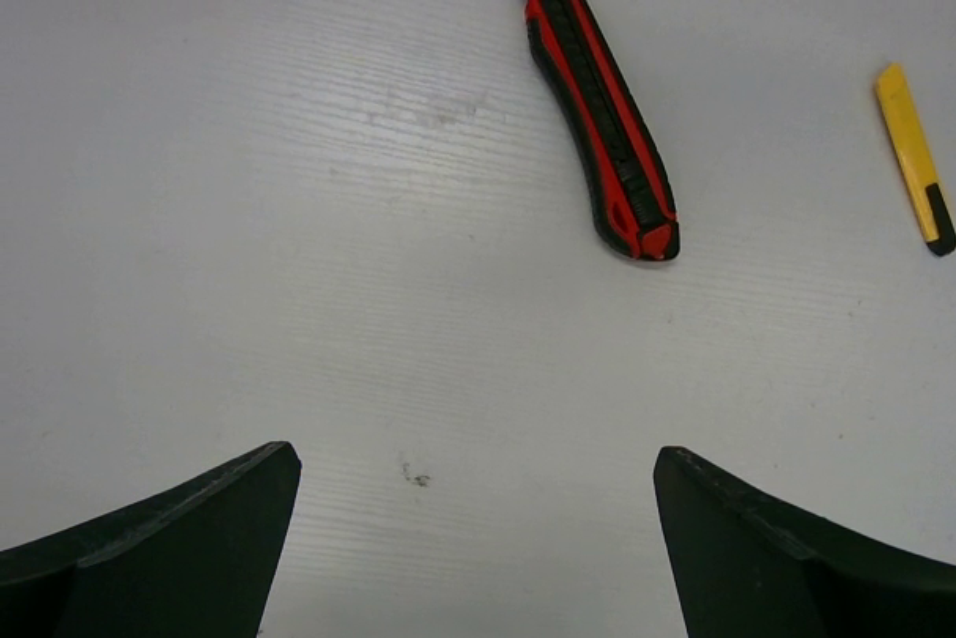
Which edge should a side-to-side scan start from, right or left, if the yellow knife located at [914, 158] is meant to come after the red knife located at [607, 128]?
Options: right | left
left
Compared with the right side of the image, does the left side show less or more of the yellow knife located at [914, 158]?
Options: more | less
less
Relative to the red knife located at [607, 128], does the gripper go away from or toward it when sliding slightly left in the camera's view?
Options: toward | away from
away from
